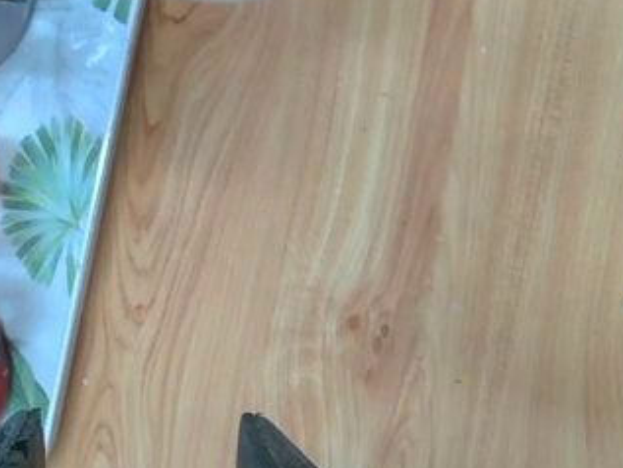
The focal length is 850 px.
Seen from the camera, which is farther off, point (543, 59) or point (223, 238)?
point (223, 238)

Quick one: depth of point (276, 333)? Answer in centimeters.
30.7

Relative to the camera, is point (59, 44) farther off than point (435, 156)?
Yes

